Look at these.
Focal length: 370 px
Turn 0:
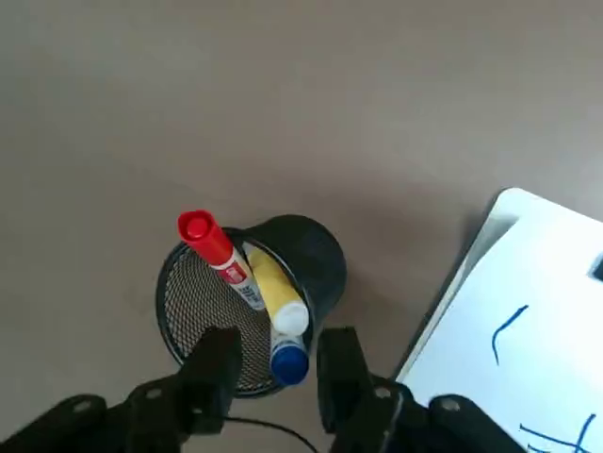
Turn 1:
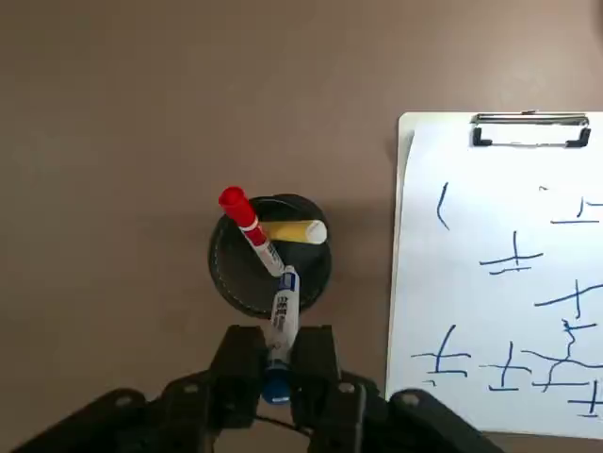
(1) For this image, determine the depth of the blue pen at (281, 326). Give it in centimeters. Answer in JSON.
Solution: {"estimate_cm": 15.1}
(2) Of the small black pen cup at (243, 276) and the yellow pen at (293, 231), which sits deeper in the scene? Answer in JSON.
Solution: {"estimate": "small black pen cup"}
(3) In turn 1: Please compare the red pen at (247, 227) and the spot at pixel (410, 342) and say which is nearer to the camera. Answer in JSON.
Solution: {"estimate": "red pen at (247, 227)"}
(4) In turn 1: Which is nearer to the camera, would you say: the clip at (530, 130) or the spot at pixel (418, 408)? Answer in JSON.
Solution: {"estimate": "spot at pixel (418, 408)"}
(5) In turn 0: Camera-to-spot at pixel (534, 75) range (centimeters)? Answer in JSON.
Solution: {"estimate_cm": 21.1}
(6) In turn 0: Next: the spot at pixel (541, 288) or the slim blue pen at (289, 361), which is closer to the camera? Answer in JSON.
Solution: {"estimate": "slim blue pen at (289, 361)"}
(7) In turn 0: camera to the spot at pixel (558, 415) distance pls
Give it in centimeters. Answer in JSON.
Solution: {"estimate_cm": 23.0}
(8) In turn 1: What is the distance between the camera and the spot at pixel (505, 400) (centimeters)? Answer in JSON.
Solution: {"estimate_cm": 36.1}
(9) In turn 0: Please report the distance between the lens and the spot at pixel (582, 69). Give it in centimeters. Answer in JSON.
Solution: {"estimate_cm": 20.3}
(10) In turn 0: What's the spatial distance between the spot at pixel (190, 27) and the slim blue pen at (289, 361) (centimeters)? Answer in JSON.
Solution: {"estimate_cm": 25.6}
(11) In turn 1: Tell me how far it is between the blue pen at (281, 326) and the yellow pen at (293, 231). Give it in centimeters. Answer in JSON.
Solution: {"estimate_cm": 10.5}
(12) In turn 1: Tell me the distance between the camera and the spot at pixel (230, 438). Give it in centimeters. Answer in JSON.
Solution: {"estimate_cm": 39.8}
